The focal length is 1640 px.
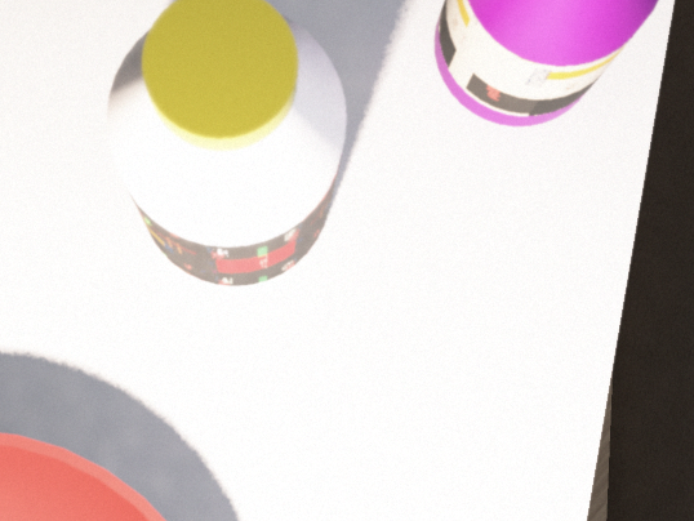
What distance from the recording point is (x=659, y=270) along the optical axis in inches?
32.20

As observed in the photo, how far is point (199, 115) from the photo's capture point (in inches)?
12.25

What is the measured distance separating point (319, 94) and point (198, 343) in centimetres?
13.7

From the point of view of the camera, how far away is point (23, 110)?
47.3cm

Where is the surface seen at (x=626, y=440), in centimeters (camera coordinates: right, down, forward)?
(14.7, 9.5, 86.9)

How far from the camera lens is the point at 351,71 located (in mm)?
479

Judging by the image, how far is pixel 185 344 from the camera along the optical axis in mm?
466

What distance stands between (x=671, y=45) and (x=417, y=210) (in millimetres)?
391

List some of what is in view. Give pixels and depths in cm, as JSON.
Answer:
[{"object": "bottle", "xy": [228, 138], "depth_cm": 31.1}]

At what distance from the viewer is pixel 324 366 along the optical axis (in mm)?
467

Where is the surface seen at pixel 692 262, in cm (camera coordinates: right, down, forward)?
(15.8, 0.1, 75.4)

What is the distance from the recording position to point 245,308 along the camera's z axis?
0.468 metres

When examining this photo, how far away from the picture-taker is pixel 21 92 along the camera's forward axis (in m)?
0.473
